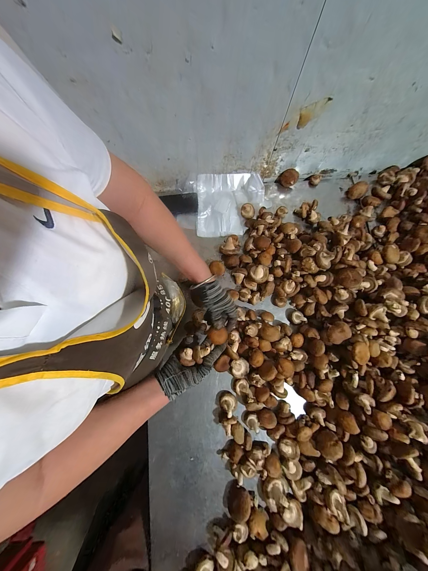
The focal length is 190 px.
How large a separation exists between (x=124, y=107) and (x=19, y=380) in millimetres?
543

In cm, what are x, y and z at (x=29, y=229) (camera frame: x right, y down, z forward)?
(-13.9, -4.2, 14.3)

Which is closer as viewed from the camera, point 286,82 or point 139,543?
point 286,82

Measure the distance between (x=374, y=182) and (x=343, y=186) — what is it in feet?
0.348

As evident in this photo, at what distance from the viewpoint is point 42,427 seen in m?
0.154

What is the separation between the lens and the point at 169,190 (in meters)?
0.672

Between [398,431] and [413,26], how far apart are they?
2.540ft

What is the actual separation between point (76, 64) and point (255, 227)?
0.510 meters

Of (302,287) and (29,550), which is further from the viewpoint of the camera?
(29,550)

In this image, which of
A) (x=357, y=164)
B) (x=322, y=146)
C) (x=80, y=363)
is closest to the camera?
(x=80, y=363)

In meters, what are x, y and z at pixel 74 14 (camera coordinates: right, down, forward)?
(-0.210, -0.409, 0.287)

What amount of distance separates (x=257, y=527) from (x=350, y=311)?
22.01 inches

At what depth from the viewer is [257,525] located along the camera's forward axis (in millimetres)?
441

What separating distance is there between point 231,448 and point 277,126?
33.08 inches

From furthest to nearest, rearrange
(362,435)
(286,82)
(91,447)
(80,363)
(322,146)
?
(322,146) > (362,435) > (286,82) > (91,447) > (80,363)

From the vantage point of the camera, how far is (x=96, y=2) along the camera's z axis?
0.278 meters

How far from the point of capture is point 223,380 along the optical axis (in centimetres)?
55.1

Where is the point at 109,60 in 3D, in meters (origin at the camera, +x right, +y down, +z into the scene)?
(-0.190, -0.406, 0.344)

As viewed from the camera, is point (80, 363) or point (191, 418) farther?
point (191, 418)

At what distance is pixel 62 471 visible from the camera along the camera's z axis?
26.1cm

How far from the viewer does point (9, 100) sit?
136 millimetres

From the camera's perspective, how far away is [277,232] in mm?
618

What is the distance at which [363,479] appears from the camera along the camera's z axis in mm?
415
